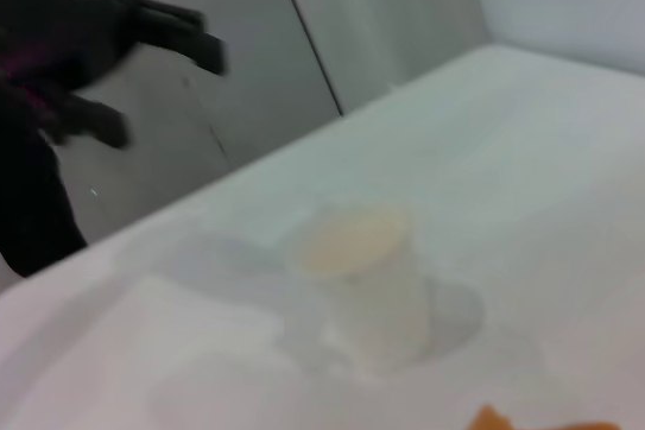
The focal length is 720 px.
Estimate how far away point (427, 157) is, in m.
0.63
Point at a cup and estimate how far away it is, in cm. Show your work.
Location: (390, 290)
Endpoints: (346, 210), (380, 371)
Apparent span = √((380 - 346)² + (371 - 210)²) = 165 px
Real span ≈ 9.6 cm
Depth = focal length × real span / apparent span = 720 × 9.6 / 165 = 41.9 cm
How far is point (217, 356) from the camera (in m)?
0.48
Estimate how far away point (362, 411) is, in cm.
39.4
